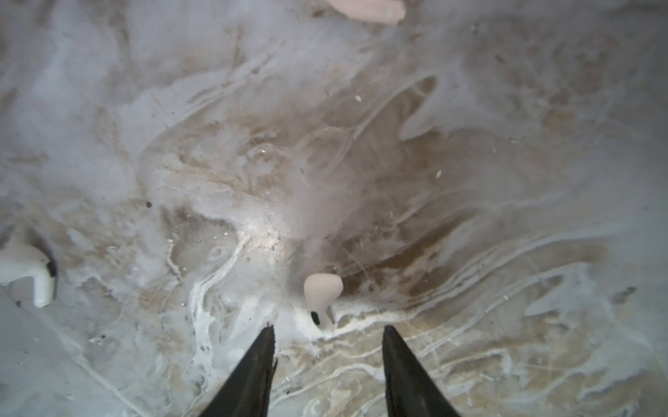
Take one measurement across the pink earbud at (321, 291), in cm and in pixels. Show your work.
Real span ≈ 2.5 cm
Edge pixels: (315, 324), (326, 273)
Apparent span = √((326 − 315)² + (324 − 273)²) = 52 px
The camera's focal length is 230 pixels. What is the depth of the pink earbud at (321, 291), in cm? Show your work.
Depth = focal length × real span ÷ apparent span = 230 × 2.5 ÷ 52 = 11.1 cm
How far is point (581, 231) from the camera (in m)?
0.093
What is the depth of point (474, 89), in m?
0.081
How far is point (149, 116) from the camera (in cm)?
9.0
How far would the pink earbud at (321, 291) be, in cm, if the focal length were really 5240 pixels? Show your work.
Depth = focal length × real span ÷ apparent span = 5240 × 2.5 ÷ 52 = 251.9 cm
